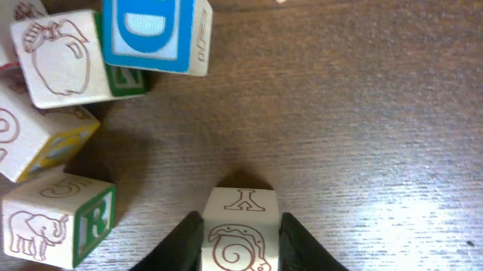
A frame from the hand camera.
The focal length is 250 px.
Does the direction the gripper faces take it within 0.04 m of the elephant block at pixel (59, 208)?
No
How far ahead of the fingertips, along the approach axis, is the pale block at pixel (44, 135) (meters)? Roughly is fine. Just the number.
0.01
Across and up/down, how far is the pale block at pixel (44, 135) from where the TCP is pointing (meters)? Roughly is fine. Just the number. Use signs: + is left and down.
0.07, -0.03
